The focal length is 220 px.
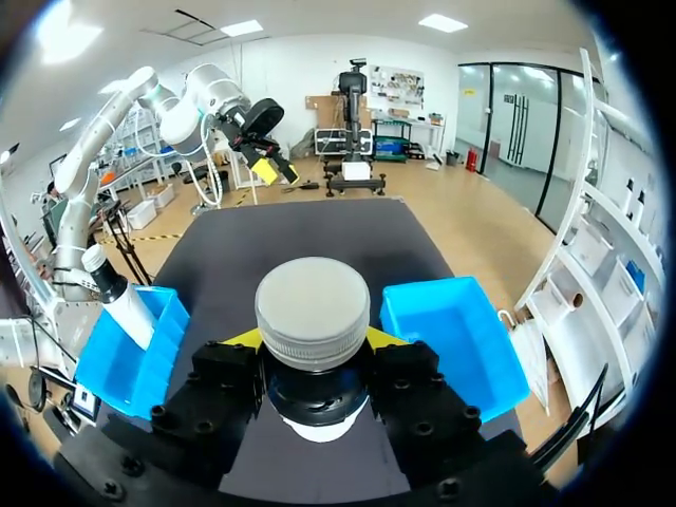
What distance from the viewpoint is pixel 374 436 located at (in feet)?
0.66

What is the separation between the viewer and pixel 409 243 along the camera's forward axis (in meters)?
0.52

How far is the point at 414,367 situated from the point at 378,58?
461.9 cm

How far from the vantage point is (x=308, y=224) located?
59.1cm

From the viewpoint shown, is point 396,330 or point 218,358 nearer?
point 218,358

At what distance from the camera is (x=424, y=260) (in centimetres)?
46.5

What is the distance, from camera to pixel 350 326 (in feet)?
0.20

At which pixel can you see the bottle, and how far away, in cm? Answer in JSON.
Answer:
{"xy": [314, 312], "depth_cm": 6.4}

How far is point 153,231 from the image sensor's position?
200.3 centimetres

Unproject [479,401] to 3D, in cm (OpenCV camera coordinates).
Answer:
(21.9, 22.2, 20.3)

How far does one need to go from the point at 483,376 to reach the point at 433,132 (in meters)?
4.79

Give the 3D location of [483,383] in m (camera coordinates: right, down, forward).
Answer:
(0.235, 0.205, 0.224)

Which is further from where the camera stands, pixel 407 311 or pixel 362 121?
pixel 362 121

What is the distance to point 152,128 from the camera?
9.532 ft

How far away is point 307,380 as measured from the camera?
0.260 ft

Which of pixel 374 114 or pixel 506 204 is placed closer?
pixel 506 204

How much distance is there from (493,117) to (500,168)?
3.164 ft

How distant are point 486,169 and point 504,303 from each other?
3.27 metres
